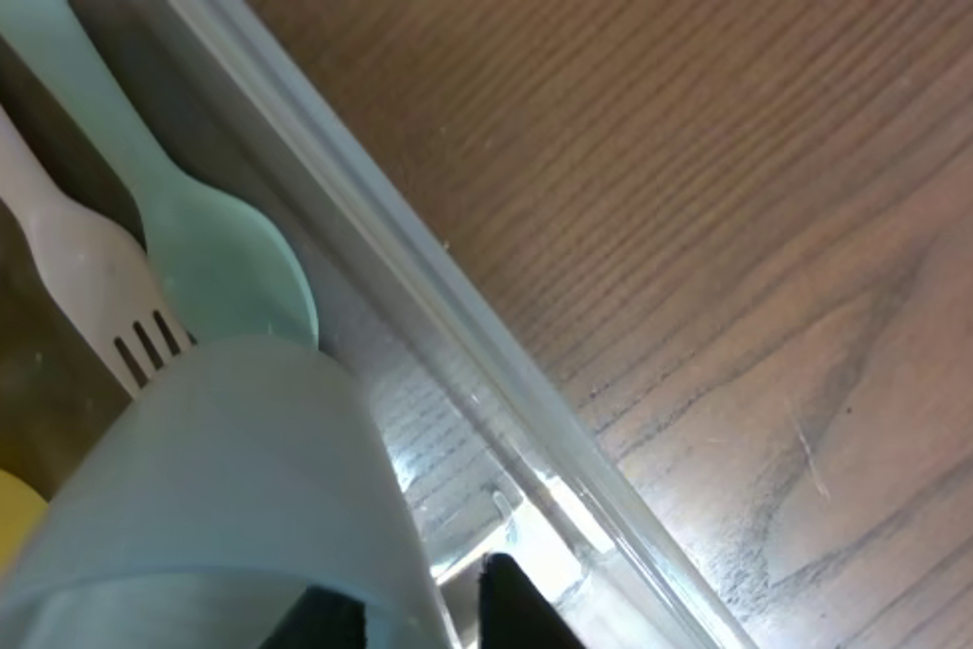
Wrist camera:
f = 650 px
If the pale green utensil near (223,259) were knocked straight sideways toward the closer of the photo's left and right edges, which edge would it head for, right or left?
left
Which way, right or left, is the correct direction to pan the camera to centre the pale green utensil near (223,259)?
left
